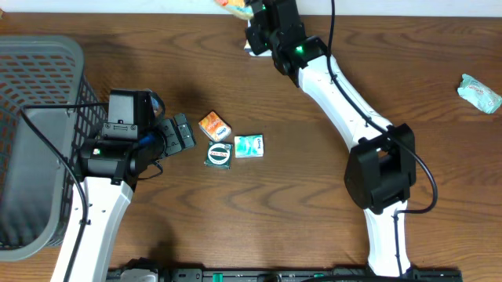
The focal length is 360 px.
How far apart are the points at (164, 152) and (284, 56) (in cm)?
27.6
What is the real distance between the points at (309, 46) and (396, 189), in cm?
27.8
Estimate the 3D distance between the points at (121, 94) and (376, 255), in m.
0.524
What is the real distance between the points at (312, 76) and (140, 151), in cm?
29.6
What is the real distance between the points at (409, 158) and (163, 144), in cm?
40.3
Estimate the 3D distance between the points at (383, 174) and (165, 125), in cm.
37.8
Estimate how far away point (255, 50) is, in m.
0.777
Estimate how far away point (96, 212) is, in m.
0.442
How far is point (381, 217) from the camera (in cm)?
56.9
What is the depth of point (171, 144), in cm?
64.9
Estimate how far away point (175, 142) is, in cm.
64.8
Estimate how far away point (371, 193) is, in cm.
52.7
